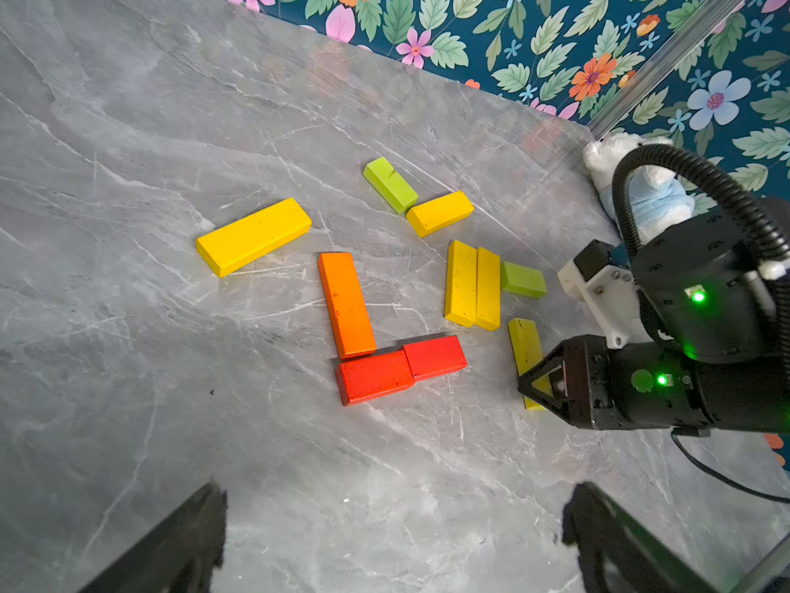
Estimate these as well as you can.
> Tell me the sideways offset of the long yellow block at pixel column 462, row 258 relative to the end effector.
Right by 6.3cm.
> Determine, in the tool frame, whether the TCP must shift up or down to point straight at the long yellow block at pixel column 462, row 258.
Down.
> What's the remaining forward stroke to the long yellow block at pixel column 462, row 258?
Approximately 30.5cm.
